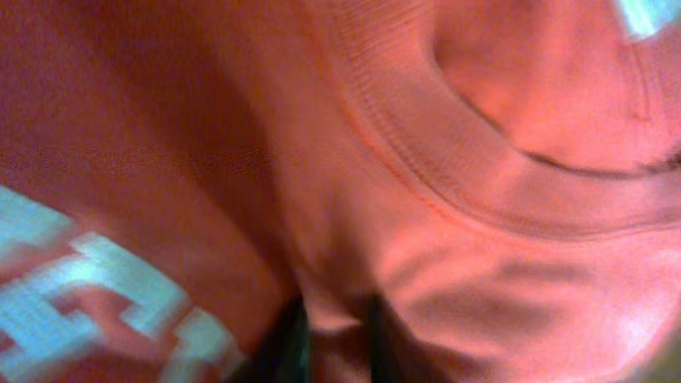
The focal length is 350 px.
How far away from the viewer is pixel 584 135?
0.10 m

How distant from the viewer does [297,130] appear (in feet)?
0.29

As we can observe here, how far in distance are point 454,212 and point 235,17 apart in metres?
0.08

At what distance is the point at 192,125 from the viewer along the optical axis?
0.09m

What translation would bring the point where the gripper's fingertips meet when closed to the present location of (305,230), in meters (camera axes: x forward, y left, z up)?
(0.001, 0.009, 0.023)

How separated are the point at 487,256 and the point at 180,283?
9.2 cm

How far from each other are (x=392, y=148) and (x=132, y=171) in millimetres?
67

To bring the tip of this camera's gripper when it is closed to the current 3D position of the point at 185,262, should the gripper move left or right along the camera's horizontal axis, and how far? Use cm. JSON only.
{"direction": "left", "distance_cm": 4.2}

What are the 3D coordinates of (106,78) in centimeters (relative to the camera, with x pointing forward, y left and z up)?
(7.8, 5.3, 2.6)

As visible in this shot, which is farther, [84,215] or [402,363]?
[84,215]

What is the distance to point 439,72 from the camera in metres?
0.09

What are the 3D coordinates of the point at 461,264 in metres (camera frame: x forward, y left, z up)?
(0.107, -0.037, -0.022)

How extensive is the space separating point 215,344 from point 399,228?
62mm

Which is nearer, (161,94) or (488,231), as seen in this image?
(161,94)

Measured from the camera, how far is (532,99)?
0.10 meters

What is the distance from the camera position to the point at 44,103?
0.08 metres

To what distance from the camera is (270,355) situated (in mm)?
63

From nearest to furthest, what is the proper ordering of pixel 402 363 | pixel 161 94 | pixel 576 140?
pixel 402 363 → pixel 161 94 → pixel 576 140

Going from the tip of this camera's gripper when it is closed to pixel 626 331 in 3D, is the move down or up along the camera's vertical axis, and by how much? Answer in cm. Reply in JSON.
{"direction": "down", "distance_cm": 2.0}

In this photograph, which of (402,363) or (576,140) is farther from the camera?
(576,140)

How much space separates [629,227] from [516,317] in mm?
49

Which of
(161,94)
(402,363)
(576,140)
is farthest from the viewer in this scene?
(576,140)

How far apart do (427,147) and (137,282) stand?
0.09m

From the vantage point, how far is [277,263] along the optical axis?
97mm

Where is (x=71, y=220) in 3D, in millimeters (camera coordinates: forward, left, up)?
(89, 70, -7)

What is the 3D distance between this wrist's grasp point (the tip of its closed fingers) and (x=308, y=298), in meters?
0.01

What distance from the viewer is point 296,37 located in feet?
0.26
